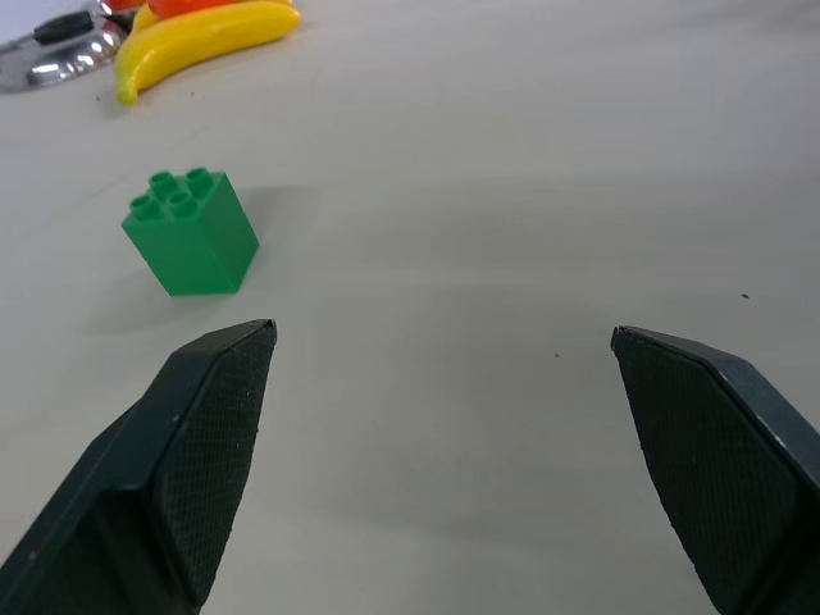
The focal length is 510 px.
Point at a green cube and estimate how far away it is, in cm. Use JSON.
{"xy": [188, 227], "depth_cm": 19.0}
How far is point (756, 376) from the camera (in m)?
0.071
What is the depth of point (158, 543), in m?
0.060
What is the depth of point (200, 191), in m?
0.198
